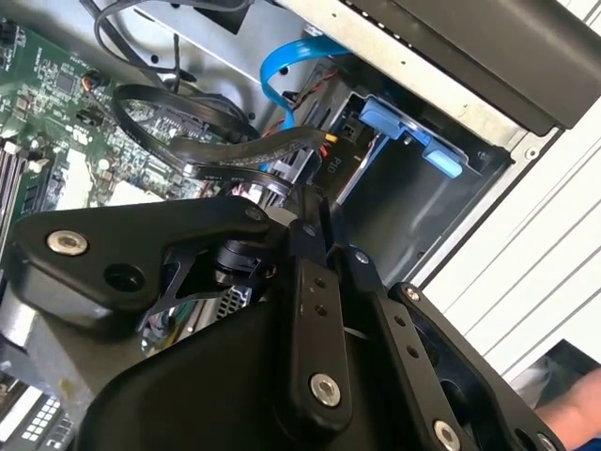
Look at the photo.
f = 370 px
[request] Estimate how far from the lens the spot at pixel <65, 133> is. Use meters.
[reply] I'd estimate 0.292 m.
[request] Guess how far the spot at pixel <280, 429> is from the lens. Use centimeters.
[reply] The camera is 6.3 cm from the spot at pixel <280, 429>.
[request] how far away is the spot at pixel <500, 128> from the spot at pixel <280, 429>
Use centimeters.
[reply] I'd say 12.8 cm.
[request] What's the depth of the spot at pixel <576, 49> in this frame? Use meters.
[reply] Estimated at 0.126 m.
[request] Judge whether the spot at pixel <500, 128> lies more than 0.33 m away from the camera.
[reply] no
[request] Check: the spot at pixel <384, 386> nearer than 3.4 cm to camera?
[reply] no
